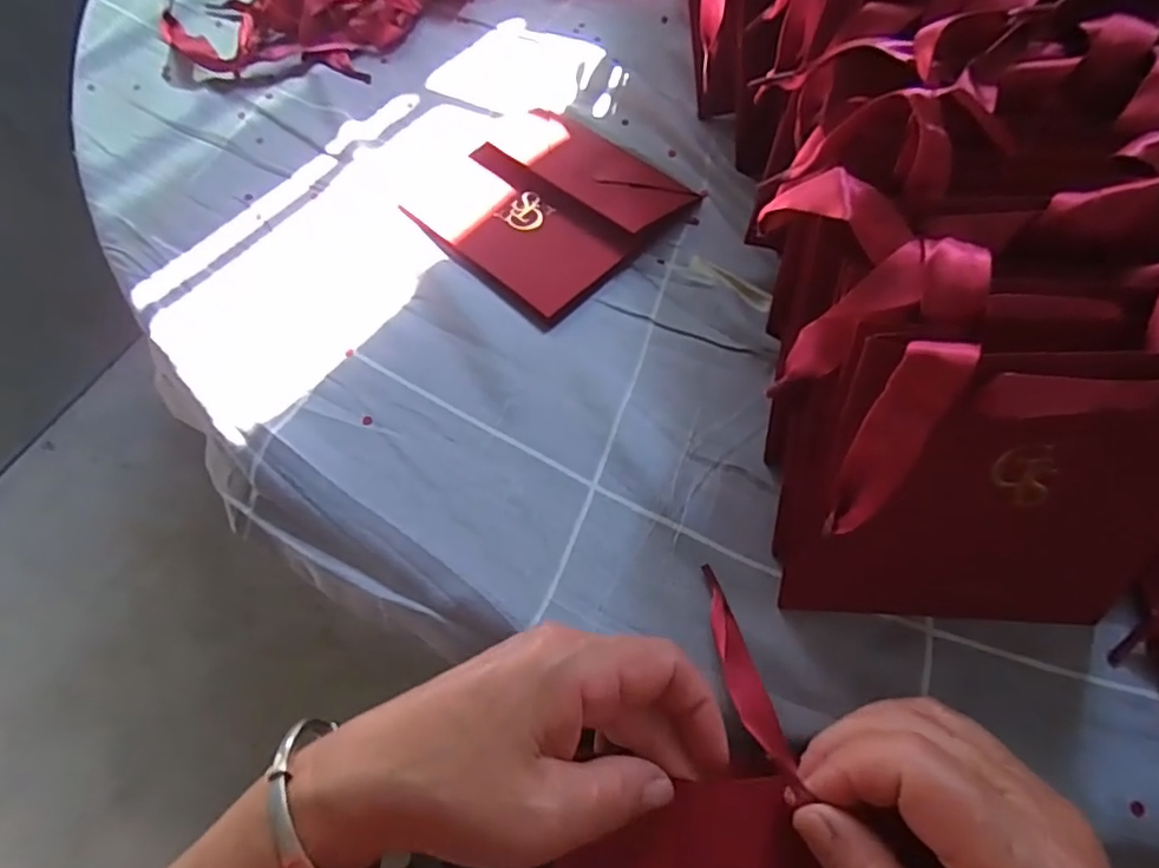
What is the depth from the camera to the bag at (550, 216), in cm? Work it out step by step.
Opposite edges: (399, 207), (700, 195)
Real size parallel to the image plane ~ 18.6 cm
Size in pixels = sqrt((700 - 399)**2 + (207 - 195)**2) = 301 px
Focal length ~ 660 px
Depth = focal length * real size / size in pixels = 660 * 18.6 / 301 = 40.8 cm
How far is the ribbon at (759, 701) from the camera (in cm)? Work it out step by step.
Opposite edges: (701, 567), (803, 804)
Real size parallel to the image plane ~ 10.8 cm
Size in pixels = sqrt((803 - 701)**2 + (804 - 567)**2) = 258 px
Depth = focal length * real size / size in pixels = 660 * 10.8 / 258 = 27.6 cm
